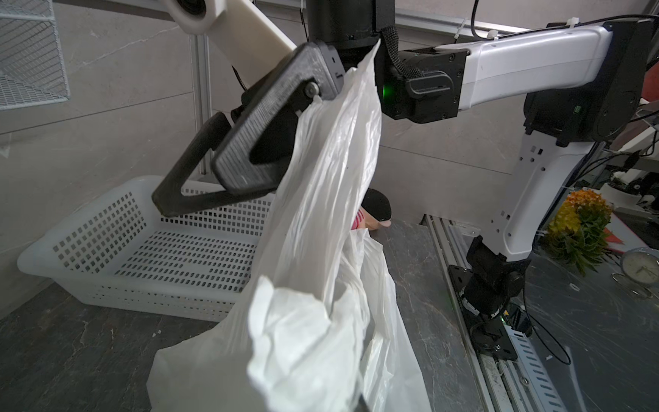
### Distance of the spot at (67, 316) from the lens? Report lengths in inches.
15.1 inches

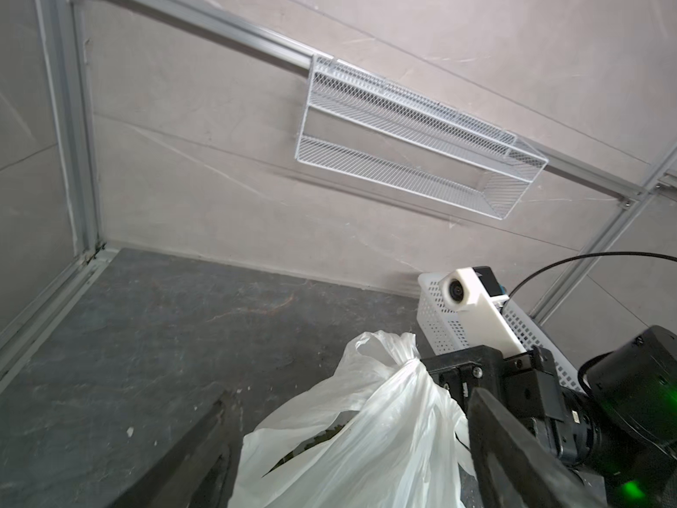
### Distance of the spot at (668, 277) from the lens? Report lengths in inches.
25.2 inches

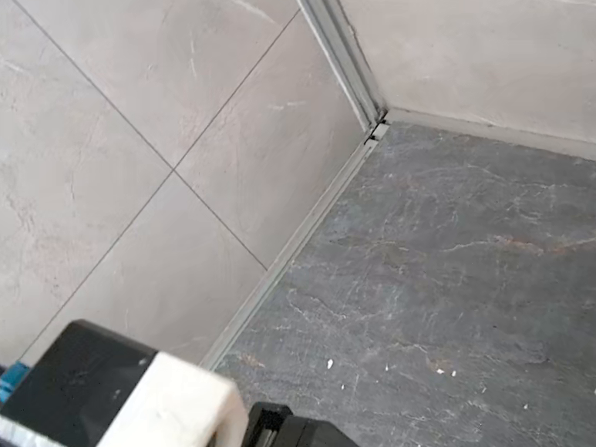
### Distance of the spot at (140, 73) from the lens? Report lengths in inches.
23.5 inches

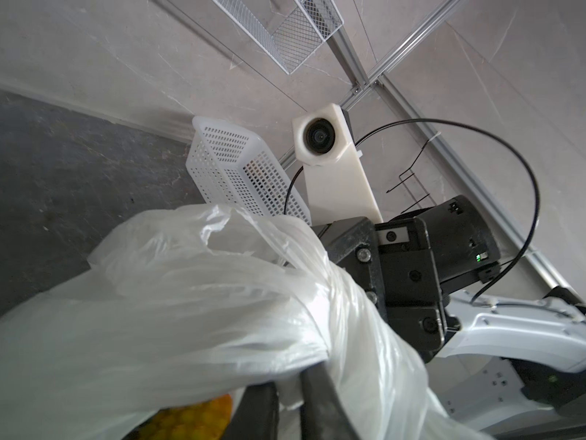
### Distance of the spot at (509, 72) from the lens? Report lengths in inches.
26.6 inches

